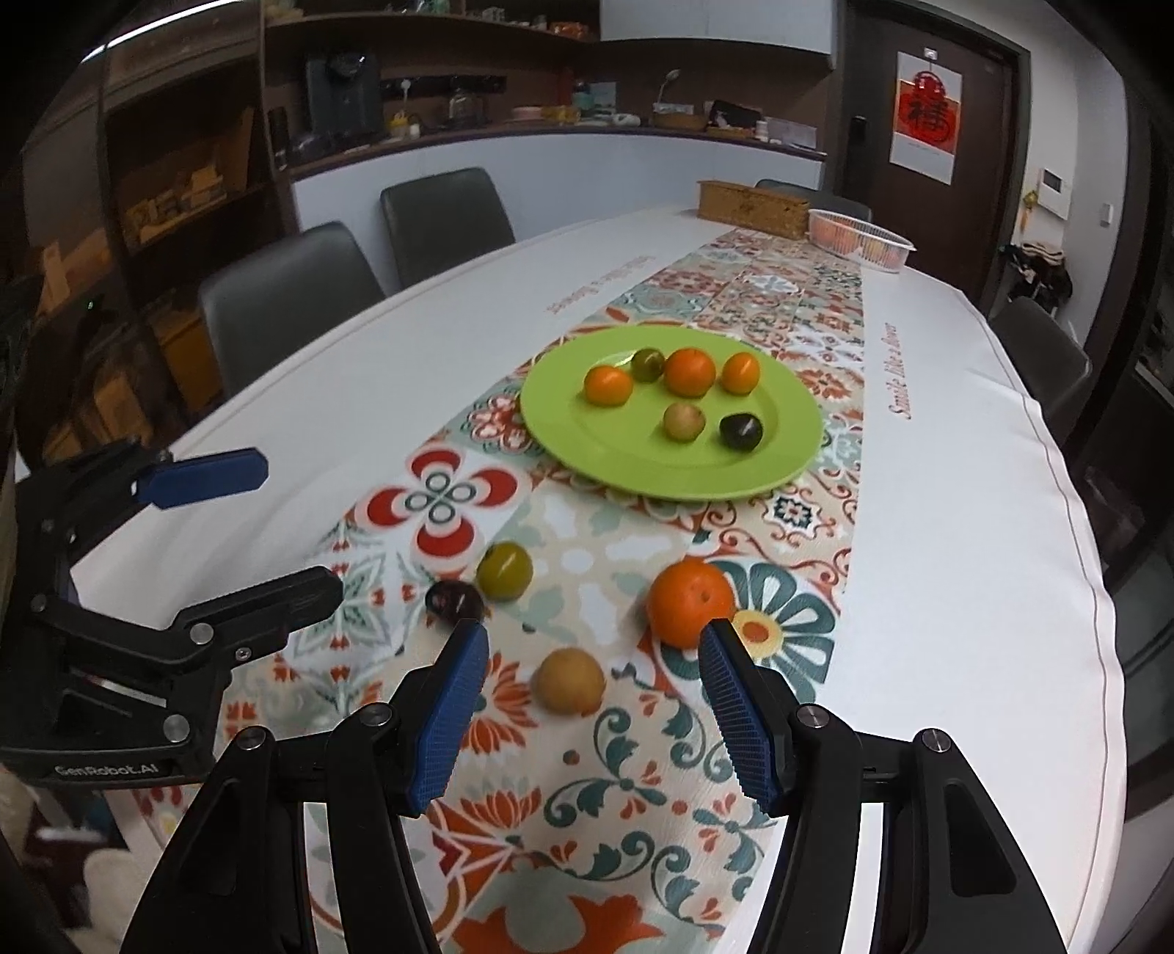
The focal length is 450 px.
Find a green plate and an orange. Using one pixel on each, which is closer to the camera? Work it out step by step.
Green plate: at (621, 448), depth ~ 29.0 cm
Orange: at (690, 594), depth ~ 18.6 cm
Depths: 18.6 < 29.0
Closer to the camera: orange
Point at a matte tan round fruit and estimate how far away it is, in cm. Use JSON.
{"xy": [569, 684], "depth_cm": 17.1}
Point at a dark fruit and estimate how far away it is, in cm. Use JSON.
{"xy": [739, 428], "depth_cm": 27.7}
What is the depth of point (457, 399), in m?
0.35
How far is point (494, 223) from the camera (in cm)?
106.7
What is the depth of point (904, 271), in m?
0.77
